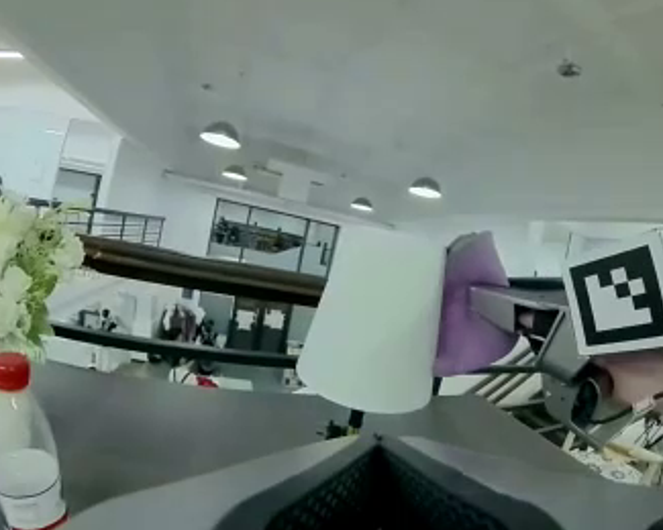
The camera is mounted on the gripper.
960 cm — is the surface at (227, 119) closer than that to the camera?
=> yes
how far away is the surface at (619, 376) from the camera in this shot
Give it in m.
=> 0.14 m
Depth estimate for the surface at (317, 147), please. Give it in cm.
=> 562 cm
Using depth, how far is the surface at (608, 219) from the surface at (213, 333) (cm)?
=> 795 cm
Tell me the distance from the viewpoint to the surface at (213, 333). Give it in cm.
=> 731 cm
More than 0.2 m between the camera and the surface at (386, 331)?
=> yes
